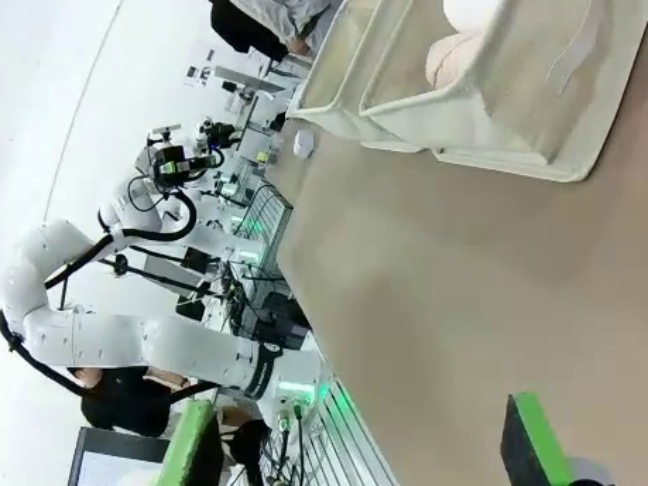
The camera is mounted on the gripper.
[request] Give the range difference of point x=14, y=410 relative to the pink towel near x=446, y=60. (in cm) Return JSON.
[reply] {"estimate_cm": 249.1}
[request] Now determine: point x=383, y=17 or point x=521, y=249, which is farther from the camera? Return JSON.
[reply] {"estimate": "point x=383, y=17"}
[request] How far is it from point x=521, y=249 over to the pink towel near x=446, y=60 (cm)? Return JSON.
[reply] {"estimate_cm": 22.8}
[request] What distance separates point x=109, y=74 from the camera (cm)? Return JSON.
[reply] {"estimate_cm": 441.6}
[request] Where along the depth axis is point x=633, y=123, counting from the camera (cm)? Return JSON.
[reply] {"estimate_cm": 33.4}
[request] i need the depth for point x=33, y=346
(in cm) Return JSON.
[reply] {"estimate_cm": 89.0}
